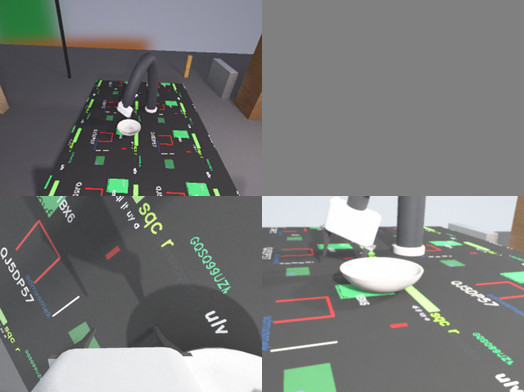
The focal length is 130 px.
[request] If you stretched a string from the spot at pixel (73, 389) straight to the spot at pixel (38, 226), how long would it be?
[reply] Approximately 26.1 cm.
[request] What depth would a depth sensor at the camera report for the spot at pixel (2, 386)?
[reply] Approximately 164.3 cm.
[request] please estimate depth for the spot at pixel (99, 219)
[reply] Approximately 17.9 cm.
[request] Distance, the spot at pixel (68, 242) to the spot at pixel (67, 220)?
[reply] Approximately 3.3 cm.
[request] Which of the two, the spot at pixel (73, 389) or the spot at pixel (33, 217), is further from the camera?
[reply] The spot at pixel (33, 217).
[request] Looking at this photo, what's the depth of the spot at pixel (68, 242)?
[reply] Approximately 20.1 cm.
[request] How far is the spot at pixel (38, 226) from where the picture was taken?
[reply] Approximately 21.8 cm.
